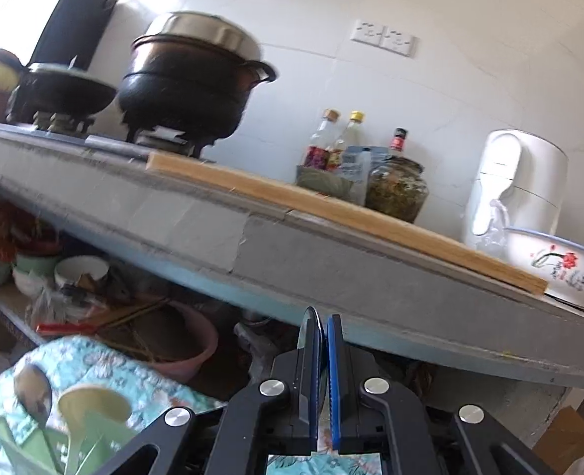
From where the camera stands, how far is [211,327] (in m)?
0.64

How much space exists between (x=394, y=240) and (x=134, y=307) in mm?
552

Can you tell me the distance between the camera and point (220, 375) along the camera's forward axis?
55.8 cm

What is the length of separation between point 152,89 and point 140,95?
0.085 ft

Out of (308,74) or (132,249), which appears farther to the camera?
(308,74)

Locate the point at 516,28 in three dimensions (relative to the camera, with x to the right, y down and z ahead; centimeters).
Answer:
(72.6, -73.1, 63.8)

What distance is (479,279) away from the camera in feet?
0.78

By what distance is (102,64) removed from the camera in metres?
0.90

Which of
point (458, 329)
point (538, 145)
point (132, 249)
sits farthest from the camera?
point (538, 145)

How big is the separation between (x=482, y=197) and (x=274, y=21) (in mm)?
782

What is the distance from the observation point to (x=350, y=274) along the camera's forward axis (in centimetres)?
25.3

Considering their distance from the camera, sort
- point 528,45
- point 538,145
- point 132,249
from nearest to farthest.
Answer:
point 132,249
point 538,145
point 528,45

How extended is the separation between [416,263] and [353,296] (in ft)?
0.20

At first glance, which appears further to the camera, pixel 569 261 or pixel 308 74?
pixel 308 74

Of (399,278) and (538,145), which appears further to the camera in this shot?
(538,145)

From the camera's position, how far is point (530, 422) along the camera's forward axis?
0.29m

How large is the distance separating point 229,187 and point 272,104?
0.63 m

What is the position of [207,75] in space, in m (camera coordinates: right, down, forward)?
(-0.150, -0.277, 0.460)

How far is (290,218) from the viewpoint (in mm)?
256

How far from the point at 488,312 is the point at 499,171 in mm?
394

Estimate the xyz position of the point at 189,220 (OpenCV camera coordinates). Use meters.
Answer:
(-0.094, -0.016, 0.270)

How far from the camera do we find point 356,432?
63 mm

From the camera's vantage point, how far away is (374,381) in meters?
0.08
